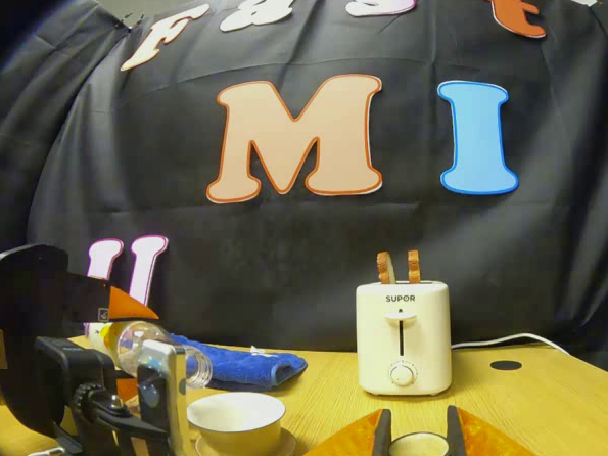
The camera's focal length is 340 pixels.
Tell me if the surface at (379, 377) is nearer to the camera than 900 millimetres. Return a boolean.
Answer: True
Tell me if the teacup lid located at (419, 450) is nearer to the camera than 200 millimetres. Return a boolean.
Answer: True
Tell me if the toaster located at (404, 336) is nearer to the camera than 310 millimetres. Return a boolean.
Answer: False
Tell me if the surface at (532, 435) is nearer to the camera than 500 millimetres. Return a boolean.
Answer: True
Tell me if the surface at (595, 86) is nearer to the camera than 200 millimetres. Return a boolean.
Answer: False
